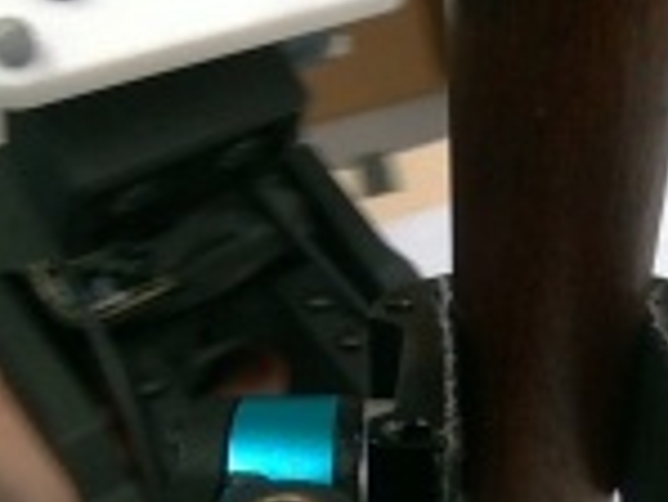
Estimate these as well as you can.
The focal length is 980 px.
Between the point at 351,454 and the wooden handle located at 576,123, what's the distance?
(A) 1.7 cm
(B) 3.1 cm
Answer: B
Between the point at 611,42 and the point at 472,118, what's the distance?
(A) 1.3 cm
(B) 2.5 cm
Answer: A
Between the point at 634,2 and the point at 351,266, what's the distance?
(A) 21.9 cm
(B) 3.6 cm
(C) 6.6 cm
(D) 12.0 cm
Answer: D
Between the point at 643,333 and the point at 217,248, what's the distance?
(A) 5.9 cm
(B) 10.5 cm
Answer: B
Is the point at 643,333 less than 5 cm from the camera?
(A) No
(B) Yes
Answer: A
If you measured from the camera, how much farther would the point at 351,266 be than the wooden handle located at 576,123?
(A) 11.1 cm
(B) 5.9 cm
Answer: A
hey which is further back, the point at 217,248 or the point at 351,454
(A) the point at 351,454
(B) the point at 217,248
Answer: B
